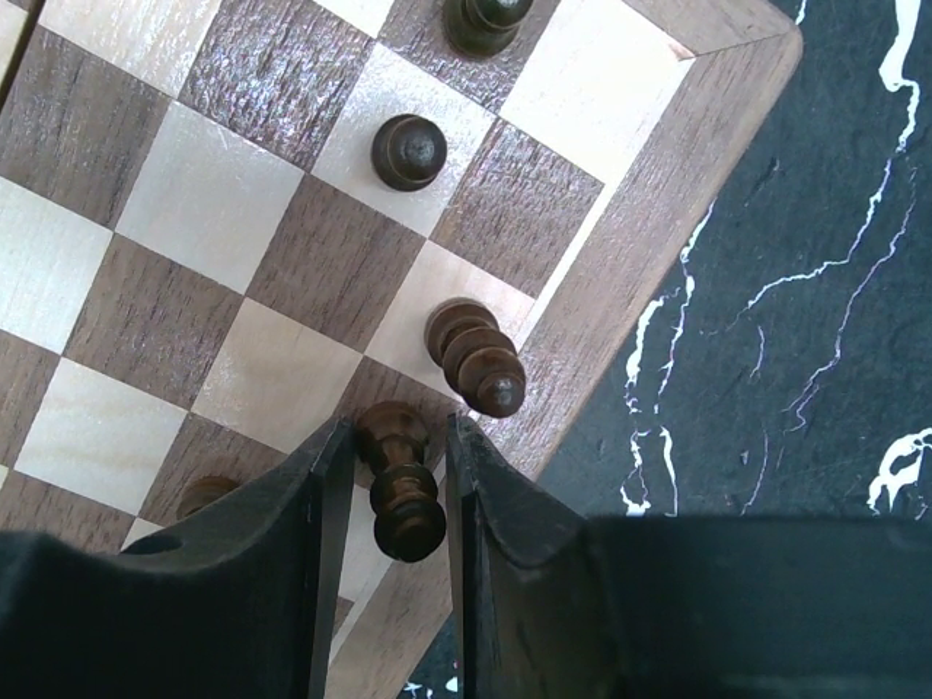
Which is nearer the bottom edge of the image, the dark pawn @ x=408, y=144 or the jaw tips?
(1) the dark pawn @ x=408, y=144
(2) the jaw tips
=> (2) the jaw tips
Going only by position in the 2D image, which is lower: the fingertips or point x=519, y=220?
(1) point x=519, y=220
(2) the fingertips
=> (2) the fingertips
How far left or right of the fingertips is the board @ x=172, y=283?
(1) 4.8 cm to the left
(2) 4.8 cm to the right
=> (1) 4.8 cm to the left
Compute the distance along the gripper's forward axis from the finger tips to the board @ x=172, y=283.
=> 1.9 cm
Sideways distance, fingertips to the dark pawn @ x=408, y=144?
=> 0.4 cm to the right
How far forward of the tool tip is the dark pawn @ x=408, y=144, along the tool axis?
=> 1.7 cm
